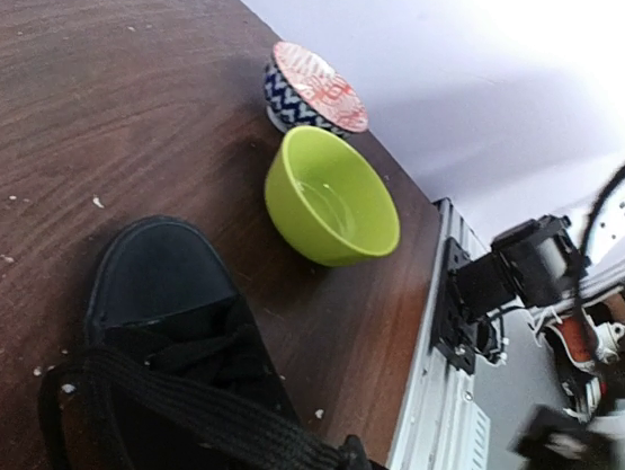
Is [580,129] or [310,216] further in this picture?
[580,129]

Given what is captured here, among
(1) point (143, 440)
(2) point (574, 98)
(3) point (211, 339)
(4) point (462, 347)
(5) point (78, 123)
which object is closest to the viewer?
(1) point (143, 440)

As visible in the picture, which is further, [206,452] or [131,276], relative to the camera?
[131,276]

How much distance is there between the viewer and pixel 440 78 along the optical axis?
0.51 m

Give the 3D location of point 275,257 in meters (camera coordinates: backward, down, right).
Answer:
(-0.262, 0.016, -0.026)

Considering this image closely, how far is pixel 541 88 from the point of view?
1.524ft

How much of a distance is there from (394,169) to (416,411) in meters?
0.32

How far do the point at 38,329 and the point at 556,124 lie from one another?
0.64 m

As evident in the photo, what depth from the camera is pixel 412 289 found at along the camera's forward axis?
0.37m

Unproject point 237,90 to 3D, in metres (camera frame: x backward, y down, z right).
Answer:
(-0.341, -0.138, -0.072)

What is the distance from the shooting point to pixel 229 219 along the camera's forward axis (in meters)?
0.25

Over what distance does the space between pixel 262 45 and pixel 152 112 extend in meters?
0.24

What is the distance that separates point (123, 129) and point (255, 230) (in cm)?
11.6

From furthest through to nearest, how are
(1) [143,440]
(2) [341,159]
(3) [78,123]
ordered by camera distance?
(2) [341,159], (3) [78,123], (1) [143,440]

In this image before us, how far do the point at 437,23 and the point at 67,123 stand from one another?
48.7cm

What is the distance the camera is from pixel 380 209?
30.8cm

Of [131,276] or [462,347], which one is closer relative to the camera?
[131,276]

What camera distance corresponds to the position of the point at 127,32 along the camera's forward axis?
0.28 metres

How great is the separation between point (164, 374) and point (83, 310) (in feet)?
0.21

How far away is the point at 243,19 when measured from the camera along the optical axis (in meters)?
0.44

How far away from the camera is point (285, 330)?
0.767 feet

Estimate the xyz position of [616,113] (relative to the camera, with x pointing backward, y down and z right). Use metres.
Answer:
(-0.437, -0.198, 0.467)

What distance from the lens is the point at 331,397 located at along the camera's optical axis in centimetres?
22.8
